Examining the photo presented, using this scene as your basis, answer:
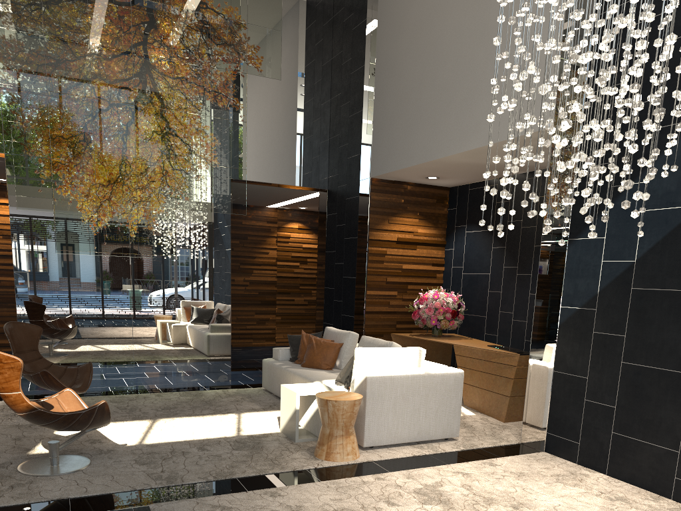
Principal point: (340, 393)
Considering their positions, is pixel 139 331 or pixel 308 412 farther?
pixel 139 331

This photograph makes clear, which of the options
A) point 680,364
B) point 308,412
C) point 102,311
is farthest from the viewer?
point 102,311

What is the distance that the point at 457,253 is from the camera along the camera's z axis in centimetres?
817

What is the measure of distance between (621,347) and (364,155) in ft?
15.9

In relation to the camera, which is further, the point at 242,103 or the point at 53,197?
the point at 242,103

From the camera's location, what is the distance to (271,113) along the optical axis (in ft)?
27.2

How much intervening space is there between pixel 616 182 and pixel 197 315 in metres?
5.82

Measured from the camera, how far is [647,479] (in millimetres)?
4272

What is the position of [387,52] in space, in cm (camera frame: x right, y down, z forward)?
(58, -424, 715)

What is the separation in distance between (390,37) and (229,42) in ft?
6.46

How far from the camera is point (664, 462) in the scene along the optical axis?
4139mm

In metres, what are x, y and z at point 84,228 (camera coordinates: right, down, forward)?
(-3.00, -1.93, 6.71)

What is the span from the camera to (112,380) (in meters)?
7.70

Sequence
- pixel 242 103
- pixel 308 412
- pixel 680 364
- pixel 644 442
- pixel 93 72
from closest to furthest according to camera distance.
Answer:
pixel 680 364 < pixel 644 442 < pixel 308 412 < pixel 93 72 < pixel 242 103

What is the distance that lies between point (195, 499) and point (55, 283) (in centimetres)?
511

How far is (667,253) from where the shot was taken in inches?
159

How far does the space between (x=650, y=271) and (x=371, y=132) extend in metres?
4.68

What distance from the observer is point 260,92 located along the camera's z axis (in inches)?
322

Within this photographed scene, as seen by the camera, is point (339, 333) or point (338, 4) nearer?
point (339, 333)

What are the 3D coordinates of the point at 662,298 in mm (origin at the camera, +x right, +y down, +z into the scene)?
(2294, -677, 4090)

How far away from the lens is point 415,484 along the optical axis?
166 inches

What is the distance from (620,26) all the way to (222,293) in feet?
21.6

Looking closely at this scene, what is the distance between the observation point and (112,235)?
685cm
